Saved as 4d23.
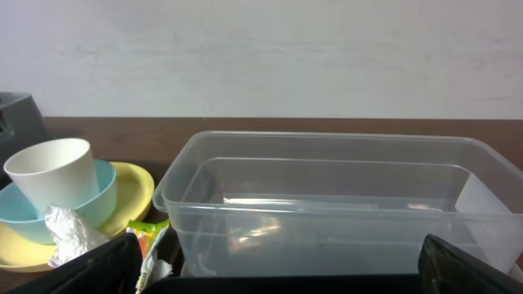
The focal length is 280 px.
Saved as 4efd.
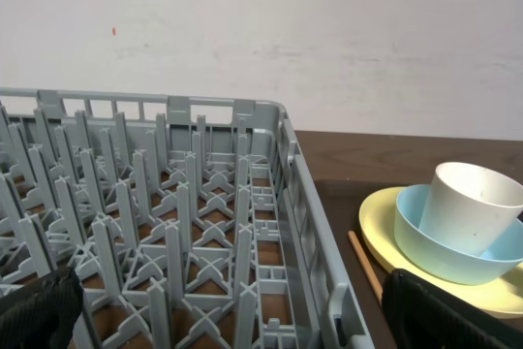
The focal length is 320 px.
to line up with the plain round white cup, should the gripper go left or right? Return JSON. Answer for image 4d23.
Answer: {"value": "left"}
